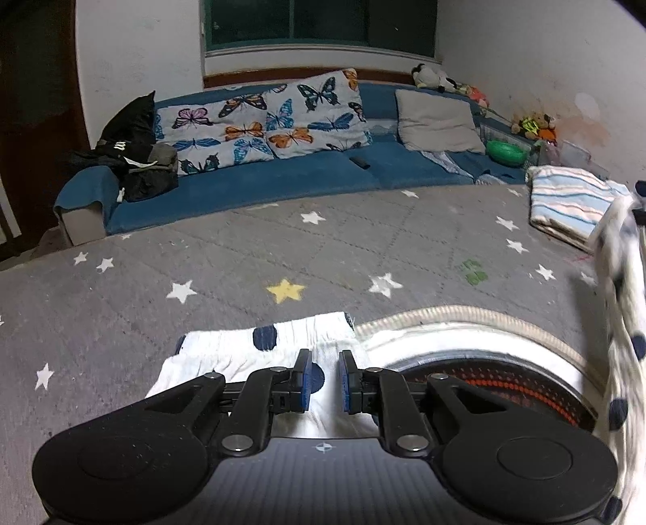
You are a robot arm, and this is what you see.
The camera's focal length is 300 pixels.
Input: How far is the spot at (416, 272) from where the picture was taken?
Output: The depth is 23.2 centimeters.
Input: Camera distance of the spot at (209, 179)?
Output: It's roughly 116.4 centimeters from the lens.
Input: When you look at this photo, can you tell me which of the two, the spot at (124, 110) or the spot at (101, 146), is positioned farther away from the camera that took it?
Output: I think the spot at (124, 110).
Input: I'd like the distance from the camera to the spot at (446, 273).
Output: 23.1 centimeters or so.
